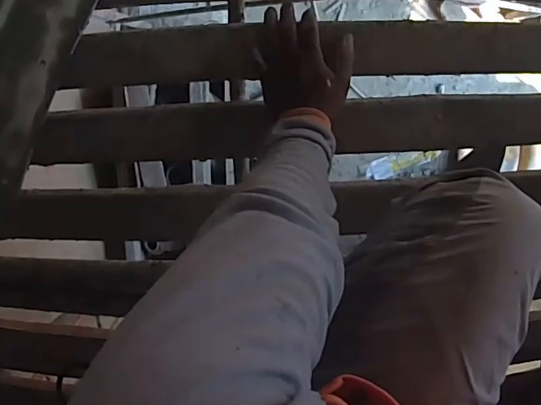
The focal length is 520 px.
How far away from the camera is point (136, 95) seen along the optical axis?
6.368 ft

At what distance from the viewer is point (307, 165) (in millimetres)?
462

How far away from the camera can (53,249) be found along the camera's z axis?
199.0 centimetres

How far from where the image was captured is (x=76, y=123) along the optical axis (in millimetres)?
619

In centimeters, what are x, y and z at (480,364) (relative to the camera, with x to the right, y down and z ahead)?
(17.6, 14.7, 41.0)

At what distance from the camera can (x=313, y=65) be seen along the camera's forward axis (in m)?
0.573

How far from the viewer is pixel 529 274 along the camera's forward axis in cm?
42.1

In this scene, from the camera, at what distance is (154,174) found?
2.087m

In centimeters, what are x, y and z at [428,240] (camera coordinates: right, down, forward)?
(13.6, 3.5, 43.6)

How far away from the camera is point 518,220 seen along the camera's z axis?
1.383ft

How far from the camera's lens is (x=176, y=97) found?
2074mm
